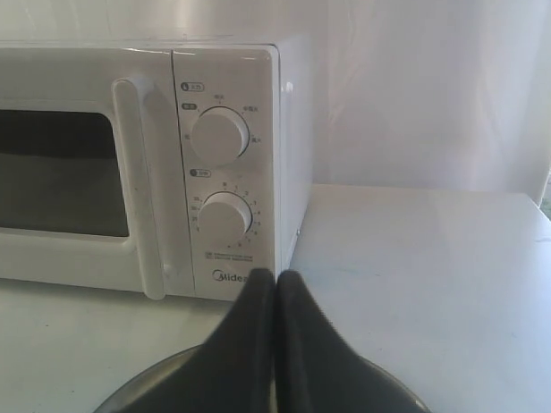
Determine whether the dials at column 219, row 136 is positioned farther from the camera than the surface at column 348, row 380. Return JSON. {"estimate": true}
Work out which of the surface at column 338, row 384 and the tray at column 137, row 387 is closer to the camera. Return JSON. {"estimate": "surface at column 338, row 384"}
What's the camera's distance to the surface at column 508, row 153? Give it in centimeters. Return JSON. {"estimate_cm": 61.7}
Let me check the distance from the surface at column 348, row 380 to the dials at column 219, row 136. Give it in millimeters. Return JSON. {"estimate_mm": 263}
